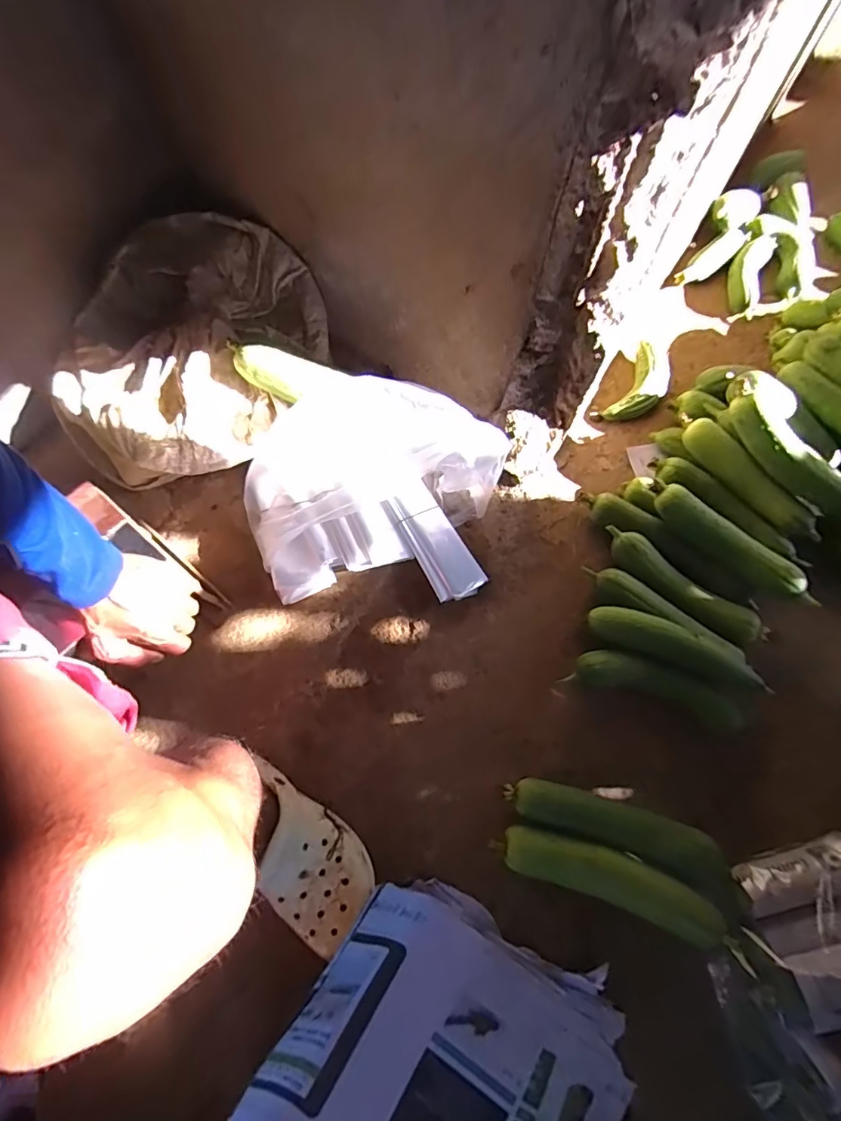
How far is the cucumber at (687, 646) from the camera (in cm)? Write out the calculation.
Edges: (587, 615), (763, 681)
Physical size ≈ 25.2 cm
Size in pixels = √((763 − 587)² + (681 − 615)²) = 188 px
Focal length ≈ 490 px
Depth = focal length × physical size / size in pixels = 490 × 25.2 / 188 = 65.7 cm
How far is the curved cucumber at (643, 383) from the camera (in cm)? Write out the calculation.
Edges: (655, 345), (608, 422)
Physical size ≈ 15.1 cm
Size in pixels = √((655 − 608)² + (422 − 345)²) = 90 px
Depth = focal length × physical size / size in pixels = 490 × 15.1 / 90 = 82.2 cm
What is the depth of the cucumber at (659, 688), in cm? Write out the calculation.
Edges: (576, 662), (745, 719)
Physical size ≈ 23.9 cm
Size in pixels = √((745 − 576)² + (719 − 662)²) = 178 px
Depth = focal length × physical size / size in pixels = 490 × 23.9 / 178 = 65.8 cm
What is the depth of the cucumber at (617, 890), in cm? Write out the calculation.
Edges: (505, 836), (727, 928)
Physical size ≈ 28.4 cm
Size in pixels = √((727 − 505)² + (928 − 836)²) = 240 px
Depth = focal length × physical size / size in pixels = 490 × 28.4 / 240 = 58.0 cm
